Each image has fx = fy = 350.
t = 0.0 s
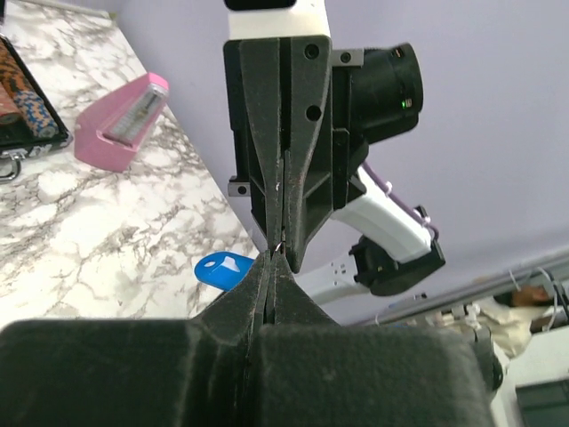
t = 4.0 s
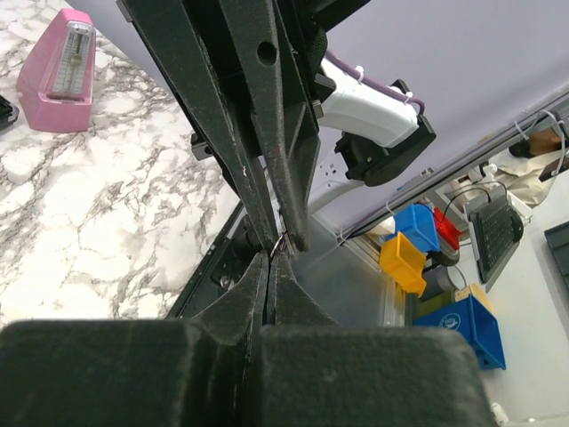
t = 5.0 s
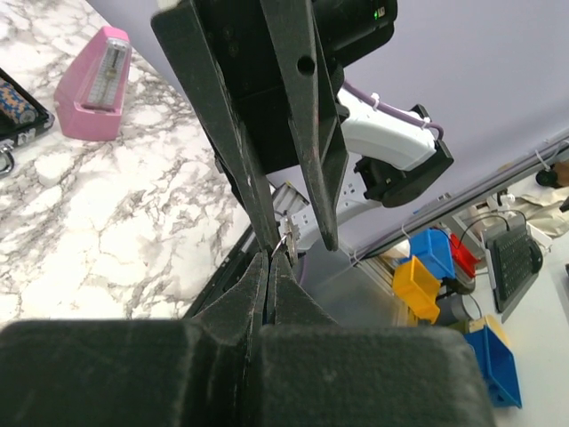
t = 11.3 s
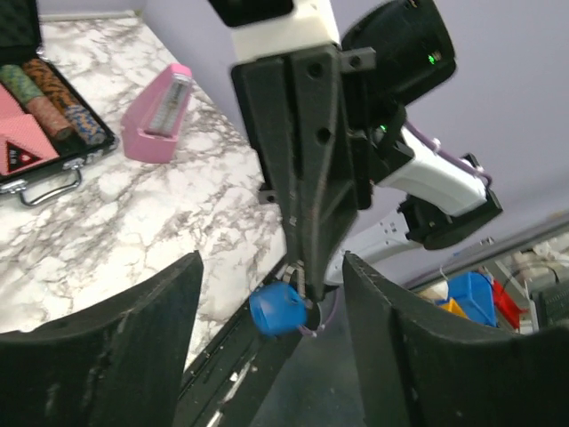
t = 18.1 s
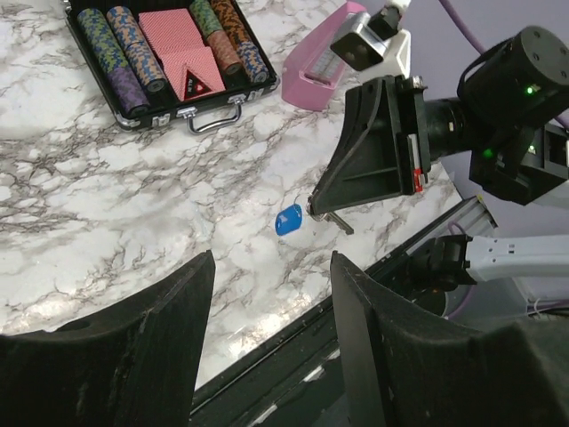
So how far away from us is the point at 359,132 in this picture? Approximately 29.1 centimetres
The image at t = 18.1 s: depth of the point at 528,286 Approximately 83.3 centimetres
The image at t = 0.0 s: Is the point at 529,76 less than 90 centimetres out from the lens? Yep
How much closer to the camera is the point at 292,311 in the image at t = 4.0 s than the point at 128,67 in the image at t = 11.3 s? 71.8 centimetres
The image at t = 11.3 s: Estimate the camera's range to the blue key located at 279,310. Approximately 15.6 centimetres
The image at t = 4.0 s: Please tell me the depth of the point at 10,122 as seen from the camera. Approximately 54.7 centimetres
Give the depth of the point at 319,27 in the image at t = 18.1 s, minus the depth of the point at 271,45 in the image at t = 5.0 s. 44.6 centimetres
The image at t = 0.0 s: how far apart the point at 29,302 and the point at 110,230 Approximately 17.7 centimetres
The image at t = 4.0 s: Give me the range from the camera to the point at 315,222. Approximately 98.7 centimetres
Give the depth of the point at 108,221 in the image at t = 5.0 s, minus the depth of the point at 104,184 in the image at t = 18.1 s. 9.0 centimetres
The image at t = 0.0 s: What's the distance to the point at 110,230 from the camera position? Approximately 61.8 centimetres
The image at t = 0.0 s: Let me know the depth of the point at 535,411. Approximately 224.3 centimetres
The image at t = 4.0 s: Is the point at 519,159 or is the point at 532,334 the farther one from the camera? The point at 532,334
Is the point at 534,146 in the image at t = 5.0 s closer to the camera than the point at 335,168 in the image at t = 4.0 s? Nope
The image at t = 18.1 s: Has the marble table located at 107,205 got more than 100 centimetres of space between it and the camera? Nope
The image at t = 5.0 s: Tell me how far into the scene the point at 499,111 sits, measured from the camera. Approximately 70.2 centimetres
